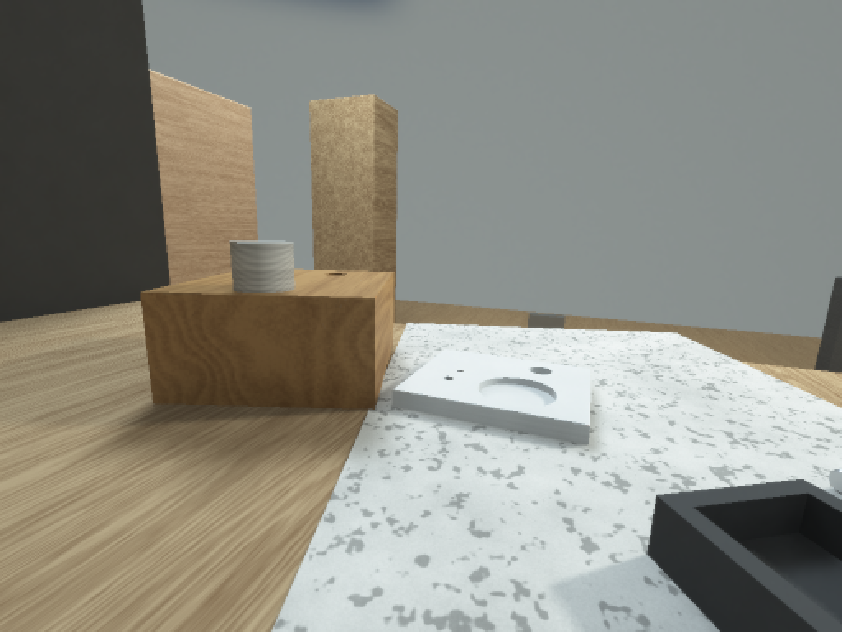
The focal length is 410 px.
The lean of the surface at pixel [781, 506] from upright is 0 deg.
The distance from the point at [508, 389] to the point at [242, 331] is 173 mm.
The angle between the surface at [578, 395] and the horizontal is 0 deg.
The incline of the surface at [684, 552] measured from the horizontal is 90 deg.
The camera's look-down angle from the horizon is 12 deg.
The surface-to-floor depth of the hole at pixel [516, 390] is 5 mm.
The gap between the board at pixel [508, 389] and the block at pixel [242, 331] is 10 mm.
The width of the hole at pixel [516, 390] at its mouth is 49 mm.
